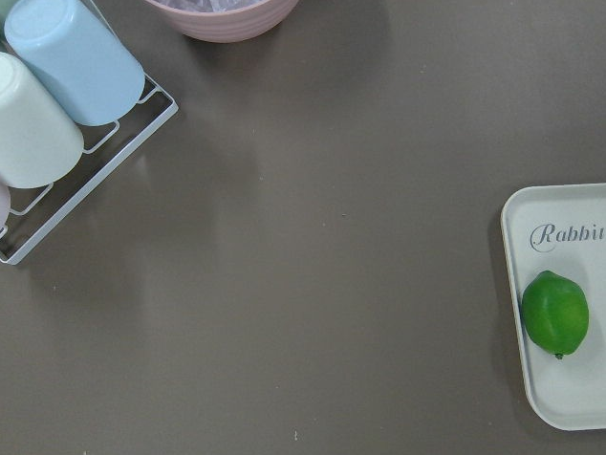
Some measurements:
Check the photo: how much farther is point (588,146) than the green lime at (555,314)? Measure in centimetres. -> 7.5
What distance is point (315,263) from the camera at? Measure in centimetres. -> 42.3
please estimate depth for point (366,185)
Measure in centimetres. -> 43.9
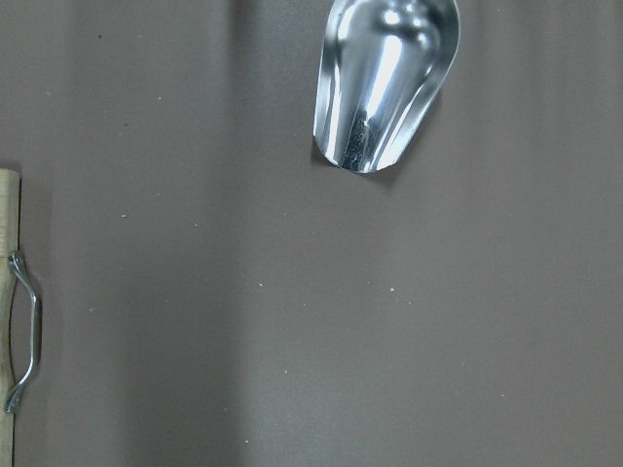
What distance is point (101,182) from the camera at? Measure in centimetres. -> 35.0
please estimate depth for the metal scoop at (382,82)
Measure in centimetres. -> 34.2
